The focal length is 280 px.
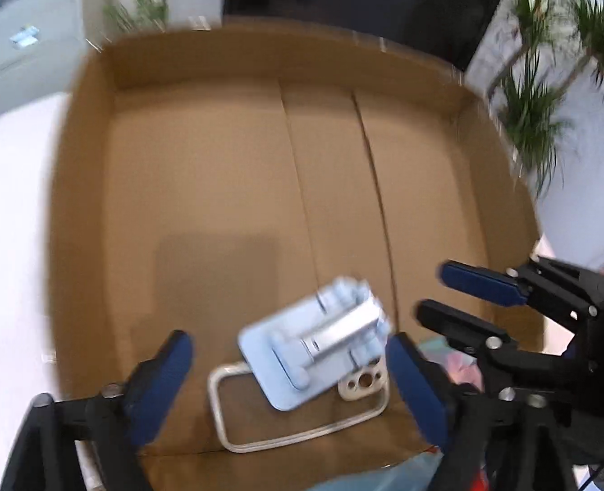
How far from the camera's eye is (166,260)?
0.177 meters

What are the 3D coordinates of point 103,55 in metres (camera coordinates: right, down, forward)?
(-0.153, -0.153, 0.136)

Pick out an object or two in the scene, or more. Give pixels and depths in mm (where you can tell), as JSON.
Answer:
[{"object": "cardboard box", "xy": [199, 179], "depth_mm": 197}, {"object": "clear case", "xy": [290, 414]}]

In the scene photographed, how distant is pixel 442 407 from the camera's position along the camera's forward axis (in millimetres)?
65

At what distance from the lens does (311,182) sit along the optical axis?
0.762 ft

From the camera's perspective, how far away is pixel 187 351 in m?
0.101

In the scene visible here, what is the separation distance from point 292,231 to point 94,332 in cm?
16.2

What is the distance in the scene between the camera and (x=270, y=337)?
0.585 ft

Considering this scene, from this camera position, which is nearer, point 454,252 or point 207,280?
point 207,280

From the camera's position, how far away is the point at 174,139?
0.193 m

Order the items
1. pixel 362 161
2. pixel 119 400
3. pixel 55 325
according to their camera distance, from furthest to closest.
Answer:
pixel 362 161 > pixel 55 325 > pixel 119 400

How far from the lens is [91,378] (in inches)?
4.48

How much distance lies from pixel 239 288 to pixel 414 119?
27.5cm

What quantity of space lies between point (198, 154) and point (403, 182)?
194mm

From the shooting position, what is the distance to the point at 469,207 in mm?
287

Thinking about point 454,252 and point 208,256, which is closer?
point 208,256

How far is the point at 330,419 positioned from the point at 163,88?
12.41 inches

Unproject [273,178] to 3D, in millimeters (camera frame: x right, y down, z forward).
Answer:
(-23, -54, 219)
